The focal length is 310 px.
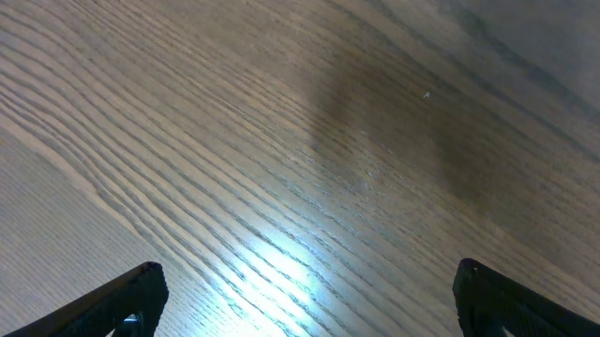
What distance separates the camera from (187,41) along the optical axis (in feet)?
0.662

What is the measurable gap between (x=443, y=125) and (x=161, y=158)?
182 millimetres

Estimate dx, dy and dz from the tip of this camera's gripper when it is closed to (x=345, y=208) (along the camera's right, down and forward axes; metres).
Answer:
(0.027, -0.010, 0.093)

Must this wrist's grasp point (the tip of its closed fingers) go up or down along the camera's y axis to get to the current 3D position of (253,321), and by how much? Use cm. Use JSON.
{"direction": "down", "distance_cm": 6.7}

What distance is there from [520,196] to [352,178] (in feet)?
0.312

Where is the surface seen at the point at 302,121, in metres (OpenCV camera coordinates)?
(0.000, -0.030, 0.190)

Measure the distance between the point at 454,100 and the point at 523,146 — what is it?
0.150 ft

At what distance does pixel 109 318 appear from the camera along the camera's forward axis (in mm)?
69

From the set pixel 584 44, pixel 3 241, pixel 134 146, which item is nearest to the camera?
pixel 584 44

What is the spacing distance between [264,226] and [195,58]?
12.0 cm

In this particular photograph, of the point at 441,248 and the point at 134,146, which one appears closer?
the point at 441,248

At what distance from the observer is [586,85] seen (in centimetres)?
16.3

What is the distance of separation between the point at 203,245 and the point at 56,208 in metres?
0.120

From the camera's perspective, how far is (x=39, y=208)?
0.743ft

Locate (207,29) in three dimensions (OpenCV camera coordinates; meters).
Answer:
(-0.062, -0.092, 0.199)

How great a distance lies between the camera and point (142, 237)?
21.2 cm

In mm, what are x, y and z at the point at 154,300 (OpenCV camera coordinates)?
(-43, 38, 88)

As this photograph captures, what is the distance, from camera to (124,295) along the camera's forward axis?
74 millimetres

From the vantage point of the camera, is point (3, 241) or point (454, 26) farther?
point (3, 241)

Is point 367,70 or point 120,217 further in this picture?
point 120,217

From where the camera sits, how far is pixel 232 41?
0.196 metres

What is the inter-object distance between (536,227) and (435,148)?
0.071 metres

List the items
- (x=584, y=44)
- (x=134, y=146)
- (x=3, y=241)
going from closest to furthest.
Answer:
(x=584, y=44), (x=134, y=146), (x=3, y=241)

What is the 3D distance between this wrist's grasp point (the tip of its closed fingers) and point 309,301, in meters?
0.111

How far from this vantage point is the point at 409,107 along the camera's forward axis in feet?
0.588

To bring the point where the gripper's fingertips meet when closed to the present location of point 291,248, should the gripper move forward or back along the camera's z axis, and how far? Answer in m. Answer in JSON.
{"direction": "forward", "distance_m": 0.099}

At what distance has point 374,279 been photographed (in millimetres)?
186
